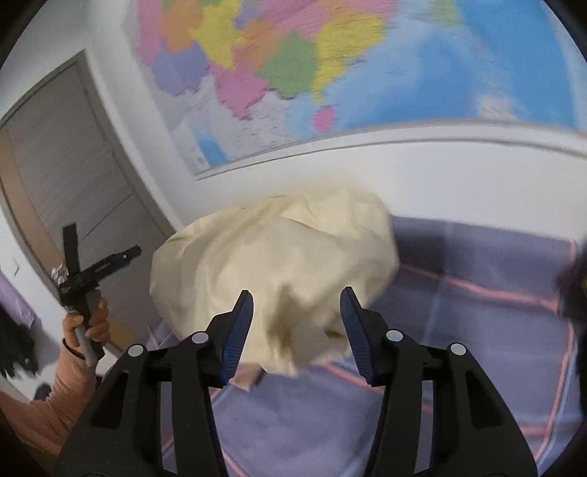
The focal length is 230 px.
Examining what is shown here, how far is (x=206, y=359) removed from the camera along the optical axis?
0.220 ft

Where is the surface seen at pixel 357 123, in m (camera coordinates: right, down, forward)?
(0.064, -0.115, 0.197)

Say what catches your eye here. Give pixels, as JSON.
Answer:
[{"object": "cream garment", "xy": [279, 264]}]

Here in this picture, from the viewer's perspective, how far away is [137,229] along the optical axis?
1.035 meters

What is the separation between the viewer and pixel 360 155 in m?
0.218

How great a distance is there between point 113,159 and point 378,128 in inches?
51.36

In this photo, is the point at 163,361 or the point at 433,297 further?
the point at 433,297

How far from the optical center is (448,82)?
0.371ft

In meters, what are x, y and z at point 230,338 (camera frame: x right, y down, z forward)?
(-0.024, 0.038, 0.079)

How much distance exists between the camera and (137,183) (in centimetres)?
100.2

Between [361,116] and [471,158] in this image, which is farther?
[361,116]

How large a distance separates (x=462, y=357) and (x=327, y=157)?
24.0 centimetres

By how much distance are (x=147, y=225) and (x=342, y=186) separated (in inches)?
47.34

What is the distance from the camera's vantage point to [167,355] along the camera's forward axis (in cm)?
6.6

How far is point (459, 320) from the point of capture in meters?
0.172

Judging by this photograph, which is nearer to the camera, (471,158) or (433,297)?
(471,158)

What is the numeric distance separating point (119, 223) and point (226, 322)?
4.129 feet

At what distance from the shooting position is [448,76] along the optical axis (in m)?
0.108
